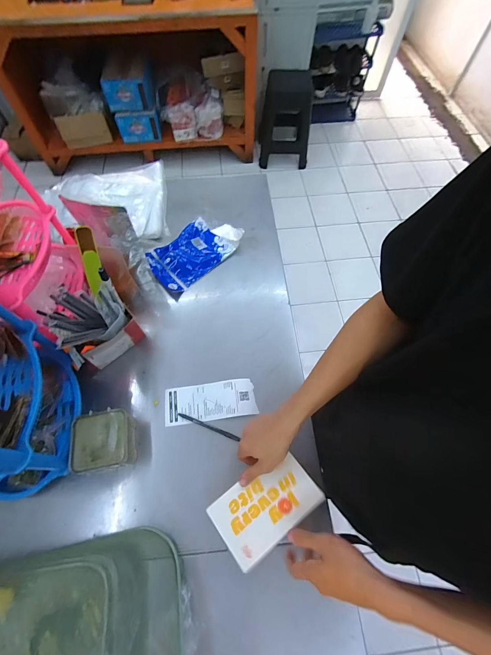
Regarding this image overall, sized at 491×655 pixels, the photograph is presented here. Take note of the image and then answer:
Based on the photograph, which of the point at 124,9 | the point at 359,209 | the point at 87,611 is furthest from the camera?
the point at 359,209

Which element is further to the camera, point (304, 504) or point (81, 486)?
point (81, 486)

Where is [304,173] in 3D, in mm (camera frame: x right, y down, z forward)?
(448, -1172, 2255)

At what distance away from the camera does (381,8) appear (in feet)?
6.38

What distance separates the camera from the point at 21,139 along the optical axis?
6.020 ft

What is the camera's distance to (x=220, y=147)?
81.66 inches

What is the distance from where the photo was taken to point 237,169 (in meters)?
2.23

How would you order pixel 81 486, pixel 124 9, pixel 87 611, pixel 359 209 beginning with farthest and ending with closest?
pixel 359 209 → pixel 124 9 → pixel 81 486 → pixel 87 611

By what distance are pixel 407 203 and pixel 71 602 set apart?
2.56 m

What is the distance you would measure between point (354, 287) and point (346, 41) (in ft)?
5.72

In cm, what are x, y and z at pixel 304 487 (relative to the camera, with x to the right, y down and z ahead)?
(10.3, 27.9, 51.7)

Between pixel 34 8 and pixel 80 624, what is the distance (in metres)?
2.28

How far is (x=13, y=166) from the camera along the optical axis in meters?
0.52

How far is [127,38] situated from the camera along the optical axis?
1.45 metres

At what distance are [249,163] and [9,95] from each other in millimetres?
1477

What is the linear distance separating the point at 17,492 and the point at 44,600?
0.17 m

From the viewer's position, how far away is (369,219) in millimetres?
2071

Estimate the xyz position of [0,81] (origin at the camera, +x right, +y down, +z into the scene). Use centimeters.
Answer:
(-131.4, -131.8, 158.7)

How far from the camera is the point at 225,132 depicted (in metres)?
2.01

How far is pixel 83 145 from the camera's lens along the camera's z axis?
182.7 cm

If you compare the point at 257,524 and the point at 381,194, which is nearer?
the point at 257,524

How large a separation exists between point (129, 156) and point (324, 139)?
1.53m

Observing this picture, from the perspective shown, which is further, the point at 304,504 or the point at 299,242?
the point at 299,242
